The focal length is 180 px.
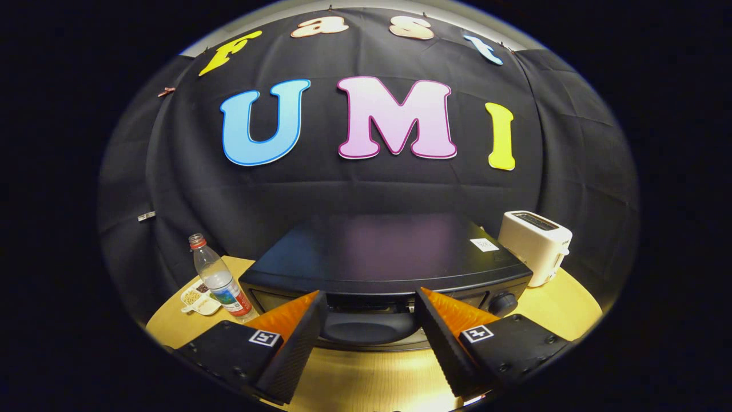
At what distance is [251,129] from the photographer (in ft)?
1.521

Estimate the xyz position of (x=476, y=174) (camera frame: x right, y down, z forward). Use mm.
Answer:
(371, -138, 564)

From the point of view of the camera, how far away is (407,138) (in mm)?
514

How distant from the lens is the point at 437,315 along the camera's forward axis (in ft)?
0.292

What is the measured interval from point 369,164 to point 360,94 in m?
0.265

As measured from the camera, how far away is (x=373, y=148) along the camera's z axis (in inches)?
20.38

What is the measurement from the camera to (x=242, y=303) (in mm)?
234

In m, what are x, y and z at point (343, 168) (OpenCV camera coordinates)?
(-0.081, -0.135, 0.529)

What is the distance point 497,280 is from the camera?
0.452 feet

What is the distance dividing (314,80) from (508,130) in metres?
0.759

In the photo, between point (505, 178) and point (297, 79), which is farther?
point (505, 178)

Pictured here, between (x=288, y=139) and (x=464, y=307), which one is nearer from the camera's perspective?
(x=464, y=307)

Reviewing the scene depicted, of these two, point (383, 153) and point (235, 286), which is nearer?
point (235, 286)

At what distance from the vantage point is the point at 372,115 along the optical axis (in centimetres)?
48.6

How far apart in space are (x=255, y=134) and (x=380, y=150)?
42.2 centimetres

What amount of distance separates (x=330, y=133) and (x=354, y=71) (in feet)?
0.900

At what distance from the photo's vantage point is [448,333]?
67 mm
